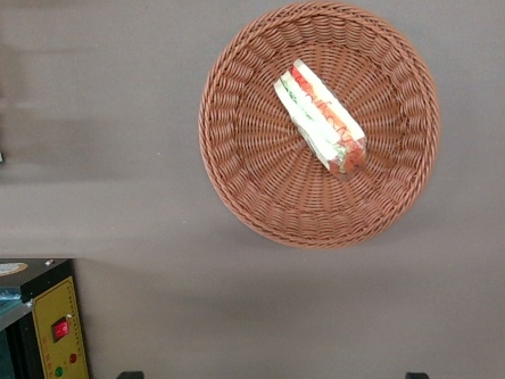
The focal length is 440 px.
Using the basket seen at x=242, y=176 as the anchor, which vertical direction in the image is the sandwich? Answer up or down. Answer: up
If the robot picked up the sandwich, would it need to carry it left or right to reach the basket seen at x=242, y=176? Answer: left
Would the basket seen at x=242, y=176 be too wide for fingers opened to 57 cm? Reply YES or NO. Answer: NO
